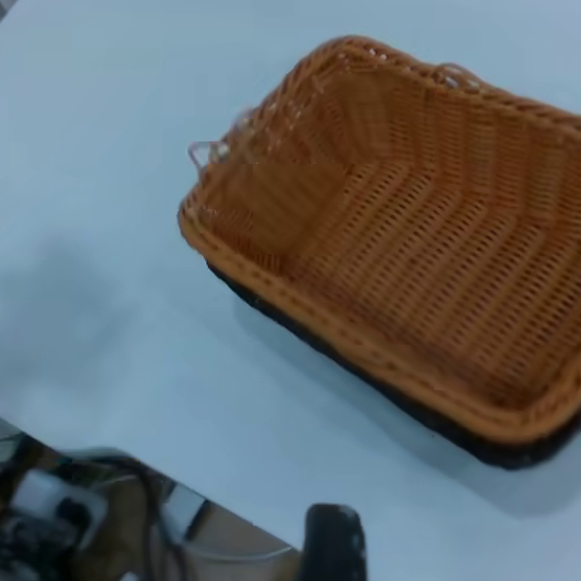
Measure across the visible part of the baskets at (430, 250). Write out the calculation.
True size ≈ 20.8 cm
Opposite edges: (349, 369), (534, 102)
Size in pixels = √((534 - 349)² + (369 - 102)²) = 325 px
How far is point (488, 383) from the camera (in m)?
0.580
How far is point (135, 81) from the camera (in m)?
0.839
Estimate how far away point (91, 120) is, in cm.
83.4
